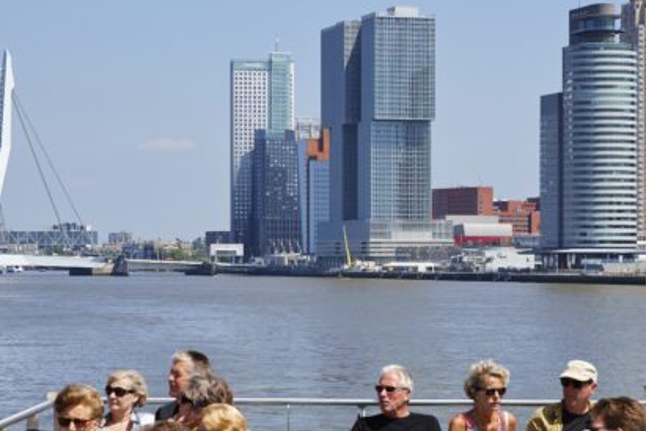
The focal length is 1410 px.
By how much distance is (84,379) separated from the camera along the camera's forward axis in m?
34.8

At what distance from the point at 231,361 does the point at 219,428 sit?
35.9 meters

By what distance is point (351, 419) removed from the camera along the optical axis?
24589mm

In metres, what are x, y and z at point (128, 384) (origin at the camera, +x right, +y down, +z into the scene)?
(-1.03, 0.89, 7.40)

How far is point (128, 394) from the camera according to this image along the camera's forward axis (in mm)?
7333

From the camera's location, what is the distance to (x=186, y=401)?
6.85 m

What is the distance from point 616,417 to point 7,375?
33349 millimetres

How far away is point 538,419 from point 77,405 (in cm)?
238

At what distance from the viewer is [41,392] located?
1271 inches

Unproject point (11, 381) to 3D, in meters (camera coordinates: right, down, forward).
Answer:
(-7.86, 4.20, 35.59)

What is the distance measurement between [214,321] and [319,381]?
3158 cm

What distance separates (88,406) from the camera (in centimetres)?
613

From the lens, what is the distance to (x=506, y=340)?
53015mm

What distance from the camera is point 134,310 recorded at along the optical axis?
79.6 metres

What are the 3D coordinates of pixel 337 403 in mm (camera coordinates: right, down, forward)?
(93, 1241, 9242)

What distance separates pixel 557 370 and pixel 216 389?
33517 millimetres

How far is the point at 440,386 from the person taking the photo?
107 feet

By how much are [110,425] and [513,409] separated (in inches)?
725
